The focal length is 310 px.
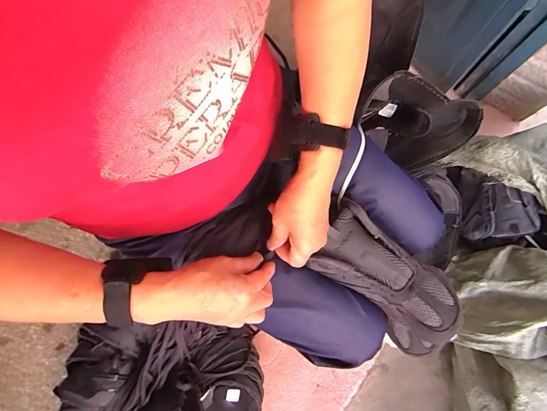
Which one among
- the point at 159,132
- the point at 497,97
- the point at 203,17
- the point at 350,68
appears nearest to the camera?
the point at 203,17

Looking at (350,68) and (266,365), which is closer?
(350,68)

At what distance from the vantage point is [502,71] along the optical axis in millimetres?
783

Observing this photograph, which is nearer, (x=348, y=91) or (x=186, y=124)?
(x=186, y=124)

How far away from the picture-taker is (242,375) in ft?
2.188

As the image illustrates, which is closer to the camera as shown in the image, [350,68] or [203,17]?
[203,17]

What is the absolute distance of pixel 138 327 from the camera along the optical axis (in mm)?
647

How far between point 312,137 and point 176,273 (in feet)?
0.612

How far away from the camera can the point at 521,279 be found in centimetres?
57.3

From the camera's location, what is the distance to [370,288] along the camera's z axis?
1.305ft

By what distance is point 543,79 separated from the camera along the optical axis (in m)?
0.762

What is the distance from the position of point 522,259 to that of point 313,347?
18.42 inches

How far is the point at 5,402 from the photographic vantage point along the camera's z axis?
80.7 centimetres

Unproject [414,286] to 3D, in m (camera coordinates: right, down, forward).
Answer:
(0.170, 0.097, 0.375)

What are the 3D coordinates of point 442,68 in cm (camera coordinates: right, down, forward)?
(44.1, -35.8, 80.3)

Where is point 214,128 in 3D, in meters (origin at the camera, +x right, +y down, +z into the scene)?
(-0.043, -0.057, 0.227)

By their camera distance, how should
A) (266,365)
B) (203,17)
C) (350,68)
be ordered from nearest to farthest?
(203,17) → (350,68) → (266,365)

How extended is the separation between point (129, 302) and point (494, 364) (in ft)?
2.109

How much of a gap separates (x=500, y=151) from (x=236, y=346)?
2.271 ft

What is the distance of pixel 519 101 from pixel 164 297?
3.406 feet

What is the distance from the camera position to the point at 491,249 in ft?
2.092

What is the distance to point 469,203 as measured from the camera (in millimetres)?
703

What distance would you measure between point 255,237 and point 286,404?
587mm
